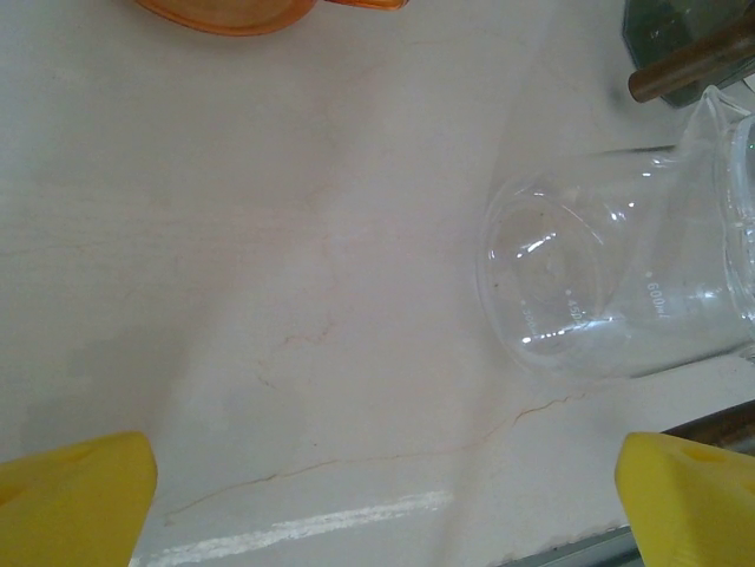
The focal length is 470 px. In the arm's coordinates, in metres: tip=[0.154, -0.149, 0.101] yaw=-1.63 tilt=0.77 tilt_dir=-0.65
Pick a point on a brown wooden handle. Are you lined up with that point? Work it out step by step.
Brown wooden handle: at (727, 46)
Going straight down, the gripper lands at: (270, 414)
Error right in the image ≈ 0.213 m
Error up in the image ≈ 0.176 m
Image right, in the arm's axes = (cos(yaw), sin(yaw)) = (cos(-1.63), sin(-1.63)) = (-0.059, -0.998)
Image up, in the arm's axes = (-sin(yaw), cos(yaw)) = (0.998, -0.059)
Move = error right × image right + error up × image up = 0.213 × (-0.059, -0.998) + 0.176 × (0.998, -0.059) = (0.163, -0.223) m
Target = tip + move = (0.154, -0.149) + (0.163, -0.223) = (0.317, -0.372) m
Length of the move = √(0.163² + (-0.223)²) = 0.276 m
Lined up (within 0.02 m)? 0.276 ≥ 0.02, so no
